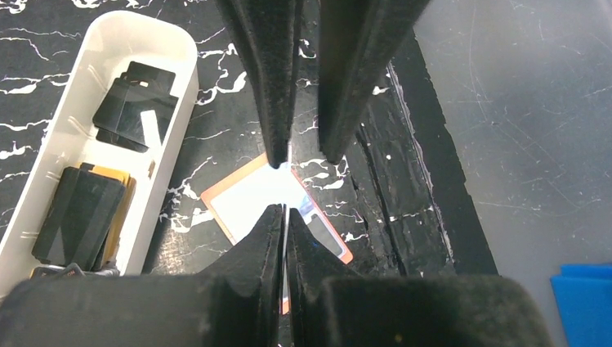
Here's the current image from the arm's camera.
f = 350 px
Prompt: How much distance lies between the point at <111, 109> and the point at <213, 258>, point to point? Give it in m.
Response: ~0.198 metres

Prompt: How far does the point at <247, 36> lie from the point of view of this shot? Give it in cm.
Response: Looks like 8.0 centimetres.

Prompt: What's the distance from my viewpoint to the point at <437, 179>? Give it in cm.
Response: About 45.9 centimetres from the camera.

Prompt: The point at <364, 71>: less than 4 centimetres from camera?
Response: no

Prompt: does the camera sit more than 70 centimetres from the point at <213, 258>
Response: no

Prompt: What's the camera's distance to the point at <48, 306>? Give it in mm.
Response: Approximately 30 millimetres.

